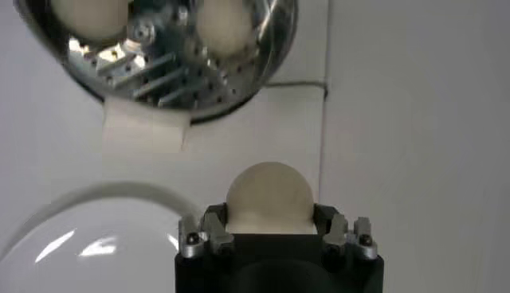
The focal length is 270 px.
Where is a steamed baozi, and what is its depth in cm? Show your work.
Position in the image: (270, 198)
Endpoints: (226, 197), (312, 197)
Size in the image = 312 - 226 = 86 px
True size ≈ 7.4 cm
Distance = focal length * true size / size in the image = 270 * 7.4 / 86 = 23.2 cm
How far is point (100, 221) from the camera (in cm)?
40.8
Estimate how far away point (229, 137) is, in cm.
50.6
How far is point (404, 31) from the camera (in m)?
0.690
